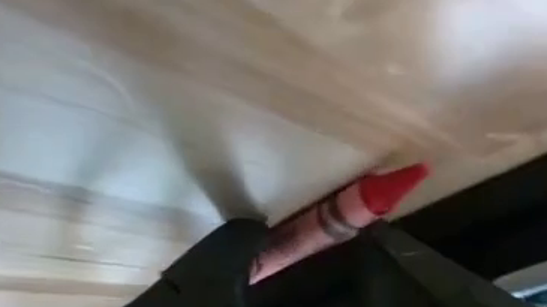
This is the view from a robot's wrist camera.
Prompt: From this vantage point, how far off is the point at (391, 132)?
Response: 7.6 cm.

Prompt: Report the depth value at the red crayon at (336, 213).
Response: 9.4 cm.

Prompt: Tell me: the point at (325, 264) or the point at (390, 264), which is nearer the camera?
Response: The point at (390, 264).

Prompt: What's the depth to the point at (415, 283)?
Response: 7.5 cm.

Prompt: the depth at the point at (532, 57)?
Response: 6.6 cm.

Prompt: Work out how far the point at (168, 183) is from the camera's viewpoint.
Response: 7.7 cm.

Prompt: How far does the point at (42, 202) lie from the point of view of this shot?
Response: 7.5 cm.

